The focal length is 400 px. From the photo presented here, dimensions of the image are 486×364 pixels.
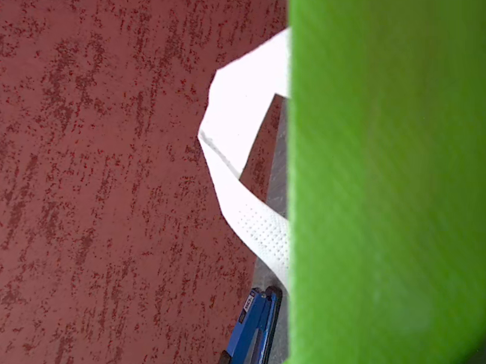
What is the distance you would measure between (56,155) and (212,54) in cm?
27.4

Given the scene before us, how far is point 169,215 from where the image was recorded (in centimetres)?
66.2

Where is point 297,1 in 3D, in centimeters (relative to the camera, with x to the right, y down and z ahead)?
(0.7, -2.1, 5.1)

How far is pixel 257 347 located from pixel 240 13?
0.524 metres

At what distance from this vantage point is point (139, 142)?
2.158ft

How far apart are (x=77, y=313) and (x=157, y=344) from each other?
0.113 meters

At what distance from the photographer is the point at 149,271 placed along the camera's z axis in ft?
2.109

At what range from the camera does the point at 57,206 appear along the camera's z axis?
611 millimetres

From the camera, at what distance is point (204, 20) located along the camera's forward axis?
0.716 meters

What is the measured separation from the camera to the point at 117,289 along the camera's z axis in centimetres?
62.5

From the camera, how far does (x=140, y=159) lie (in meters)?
0.656

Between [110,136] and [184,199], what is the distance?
13.2 cm

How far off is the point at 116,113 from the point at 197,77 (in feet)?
0.447

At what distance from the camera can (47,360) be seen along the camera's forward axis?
1.926 feet

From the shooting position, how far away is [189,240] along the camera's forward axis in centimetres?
66.8

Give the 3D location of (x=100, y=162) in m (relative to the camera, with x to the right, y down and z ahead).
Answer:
(-0.188, -0.024, 0.635)

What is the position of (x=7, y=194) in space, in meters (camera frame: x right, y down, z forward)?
(-0.280, 0.016, 0.594)
